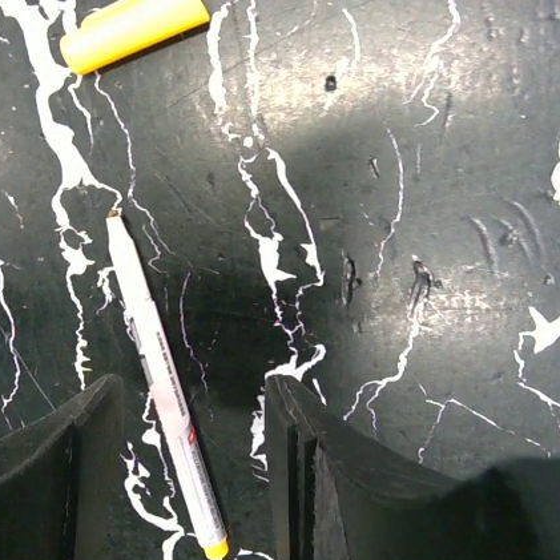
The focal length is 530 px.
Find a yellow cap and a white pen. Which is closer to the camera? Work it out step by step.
Yellow cap: at (121, 29), depth ~ 14.2 cm
White pen: at (145, 322), depth ~ 16.8 cm
Comparison: 14.2 < 16.8
Answer: yellow cap
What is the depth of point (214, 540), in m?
0.19
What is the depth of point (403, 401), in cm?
17.2
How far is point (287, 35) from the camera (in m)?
0.14
